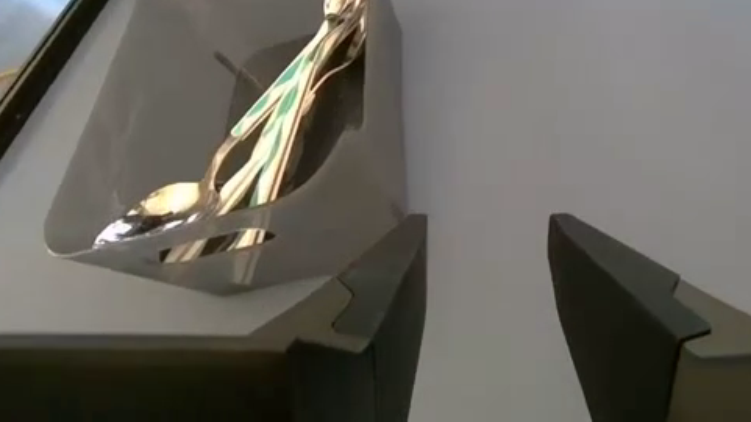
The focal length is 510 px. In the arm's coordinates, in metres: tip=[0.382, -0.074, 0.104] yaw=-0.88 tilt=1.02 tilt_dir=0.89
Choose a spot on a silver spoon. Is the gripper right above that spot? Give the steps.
Silver spoon: pixel (180, 202)
Where the gripper would land: (554, 361)
Offset right in the image ~ -0.149 m
Offset up in the image ~ 0.062 m
Image right, in the arm's axes = (cos(yaw), sin(yaw)) = (cos(-0.88), sin(-0.88)) = (0.637, -0.771)
Image up, in the arm's axes = (-sin(yaw), cos(yaw)) = (0.771, 0.637)
Move = offset right * image right + offset up * image up = -0.149 * (0.637, -0.771) + 0.062 * (0.771, 0.637) = (-0.047, 0.154) m
Target = tip + move = (0.382, -0.074) + (-0.047, 0.154) = (0.335, 0.080) m
Distance to move = sqrt((-0.047)**2 + 0.154**2) = 0.161 m
Lined up (within 0.02 m)? 0.161 >= 0.02, so no
